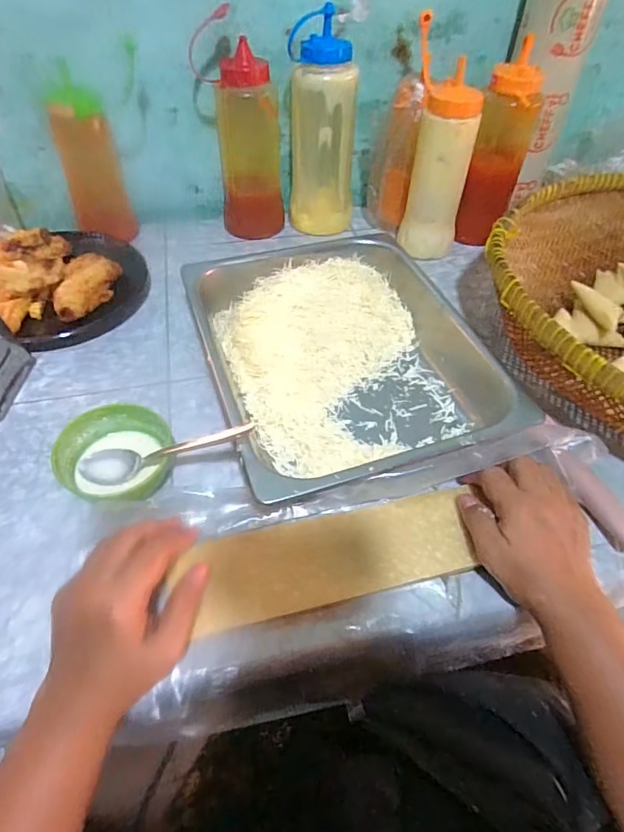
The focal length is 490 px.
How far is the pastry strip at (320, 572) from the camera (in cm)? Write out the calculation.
Opposite edges: (165, 594), (460, 521)
Actual size ≈ 23.6 cm
Size in the image = √((460 - 165)² + (594 - 521)²) = 304 px
Depth = focal length · actual size / size in the image = 490 · 23.6 / 304 = 38.0 cm
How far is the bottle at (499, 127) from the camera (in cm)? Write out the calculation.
Opposite edges: (529, 33), (479, 246)
Actual size ≈ 27.9 cm
Size in the image = √((529 - 479)² + (246 - 33)²) = 219 px
Depth = focal length · actual size / size in the image = 490 · 27.9 / 219 = 62.4 cm
